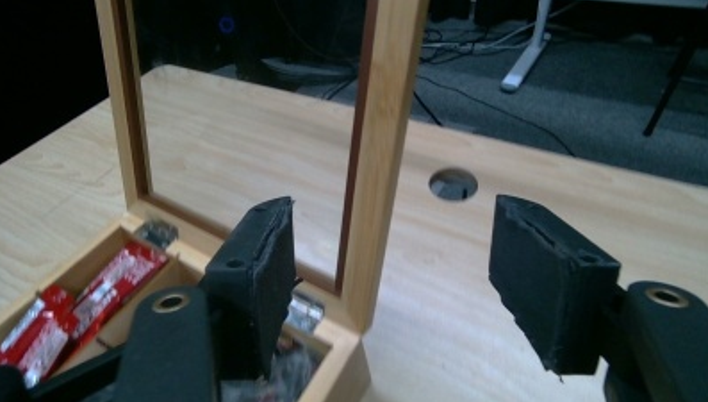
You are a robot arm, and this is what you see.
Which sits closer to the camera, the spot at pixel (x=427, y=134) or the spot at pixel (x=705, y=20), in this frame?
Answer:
The spot at pixel (x=427, y=134)
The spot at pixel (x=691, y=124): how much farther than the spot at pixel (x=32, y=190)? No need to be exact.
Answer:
Around 87 cm
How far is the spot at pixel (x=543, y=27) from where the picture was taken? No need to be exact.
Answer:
Around 170 cm
